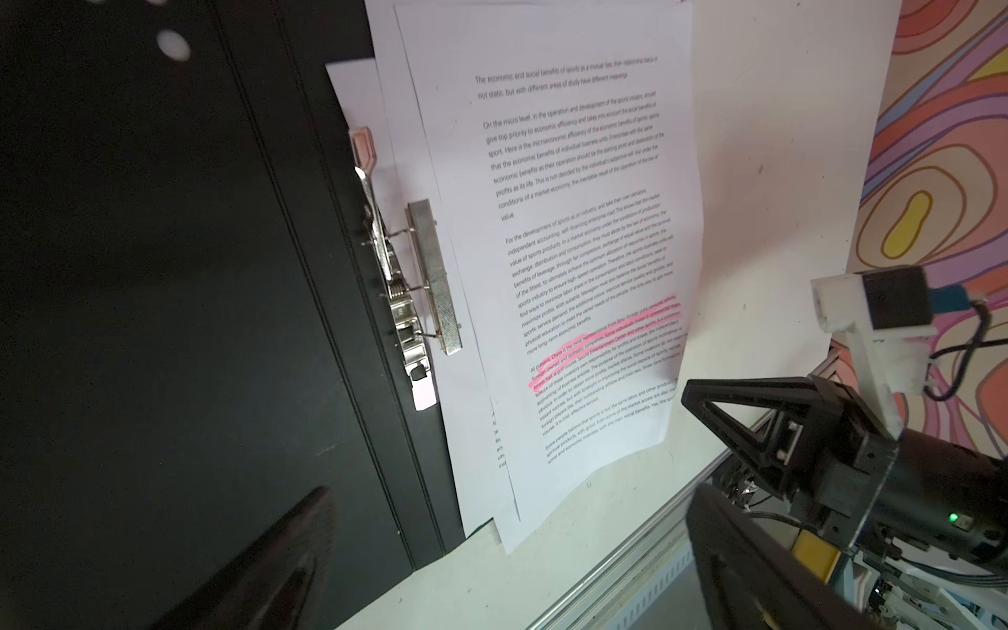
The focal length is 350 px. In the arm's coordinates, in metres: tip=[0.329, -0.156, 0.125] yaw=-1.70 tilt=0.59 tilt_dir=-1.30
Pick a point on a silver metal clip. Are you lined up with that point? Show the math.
Silver metal clip: pixel (433, 273)
Going straight down, the gripper lands at: (391, 368)
Offset right in the picture ~ 0.017 m
Offset up in the picture ~ 0.049 m
Picture right, in the arm's axes = (cos(yaw), sin(yaw)) = (cos(-1.70), sin(-1.70)) = (-0.129, -0.992)
Picture up, in the arm's axes = (-sin(yaw), cos(yaw)) = (0.992, -0.129)
Move = offset right * picture right + offset up * picture up = 0.017 * (-0.129, -0.992) + 0.049 * (0.992, -0.129) = (0.046, -0.023) m
Target = tip + move = (0.329, -0.156) + (0.046, -0.023) = (0.375, -0.179) m
Length of the move = sqrt(0.046**2 + (-0.023)**2) = 0.051 m
Lined up (within 0.02 m)? 0.051 >= 0.02, so no
